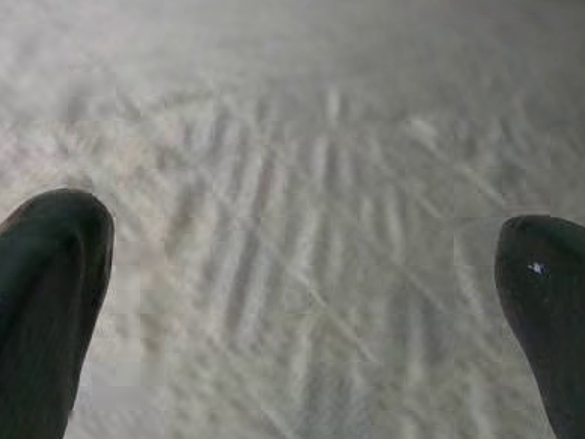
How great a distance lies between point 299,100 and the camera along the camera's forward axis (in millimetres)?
717

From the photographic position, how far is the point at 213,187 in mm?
569

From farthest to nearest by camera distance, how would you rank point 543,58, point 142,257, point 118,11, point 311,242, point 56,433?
1. point 543,58
2. point 118,11
3. point 311,242
4. point 142,257
5. point 56,433

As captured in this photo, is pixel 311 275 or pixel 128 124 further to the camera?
pixel 128 124

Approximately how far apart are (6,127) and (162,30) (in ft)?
0.883

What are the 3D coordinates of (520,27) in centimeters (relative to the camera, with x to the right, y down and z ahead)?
(39.9, -33.5, 107.1)

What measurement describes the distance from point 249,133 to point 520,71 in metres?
0.510

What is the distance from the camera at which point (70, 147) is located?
0.563 metres

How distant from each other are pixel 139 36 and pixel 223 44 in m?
0.107

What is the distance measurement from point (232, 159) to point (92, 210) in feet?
1.705

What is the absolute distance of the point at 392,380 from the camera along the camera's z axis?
46.7 centimetres

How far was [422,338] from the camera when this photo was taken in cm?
50.5

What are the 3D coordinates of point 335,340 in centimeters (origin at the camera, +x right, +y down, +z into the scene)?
(3.3, 9.3, 47.9)

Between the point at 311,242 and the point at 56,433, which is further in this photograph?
the point at 311,242

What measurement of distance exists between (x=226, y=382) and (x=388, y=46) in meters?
0.617

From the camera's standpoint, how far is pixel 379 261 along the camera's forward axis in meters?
0.556

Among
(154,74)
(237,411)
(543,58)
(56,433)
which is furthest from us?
(543,58)

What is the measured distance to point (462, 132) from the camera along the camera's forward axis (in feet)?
2.508

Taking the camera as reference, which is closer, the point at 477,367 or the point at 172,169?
the point at 477,367

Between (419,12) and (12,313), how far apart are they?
1037 mm

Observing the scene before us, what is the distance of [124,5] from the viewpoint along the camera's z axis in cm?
78.3

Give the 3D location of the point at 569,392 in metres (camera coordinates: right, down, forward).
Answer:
(0.037, 0.023, 0.085)

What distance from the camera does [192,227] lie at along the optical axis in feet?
1.729
